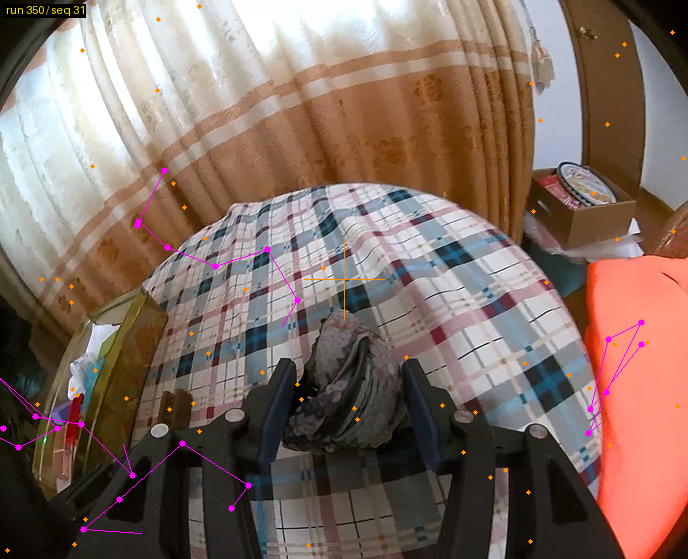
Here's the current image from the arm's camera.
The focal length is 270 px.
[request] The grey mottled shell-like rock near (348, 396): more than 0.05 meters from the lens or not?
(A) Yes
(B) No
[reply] A
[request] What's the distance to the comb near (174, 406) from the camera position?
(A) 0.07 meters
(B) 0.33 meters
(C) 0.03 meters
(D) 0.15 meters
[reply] D
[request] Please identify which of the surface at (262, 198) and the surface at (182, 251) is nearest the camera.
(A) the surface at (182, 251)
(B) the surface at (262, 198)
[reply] A
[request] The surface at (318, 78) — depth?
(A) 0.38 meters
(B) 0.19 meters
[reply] A
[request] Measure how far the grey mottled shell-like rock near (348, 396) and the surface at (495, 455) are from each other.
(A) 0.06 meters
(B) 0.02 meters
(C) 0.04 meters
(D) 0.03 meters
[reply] A
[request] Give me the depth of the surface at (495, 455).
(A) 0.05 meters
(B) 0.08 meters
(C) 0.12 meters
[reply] A
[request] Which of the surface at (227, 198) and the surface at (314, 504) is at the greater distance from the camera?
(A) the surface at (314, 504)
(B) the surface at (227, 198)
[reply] B
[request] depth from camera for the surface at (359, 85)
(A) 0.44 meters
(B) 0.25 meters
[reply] A
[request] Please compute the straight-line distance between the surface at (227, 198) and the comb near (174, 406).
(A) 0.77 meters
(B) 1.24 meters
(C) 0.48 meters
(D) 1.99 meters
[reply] C
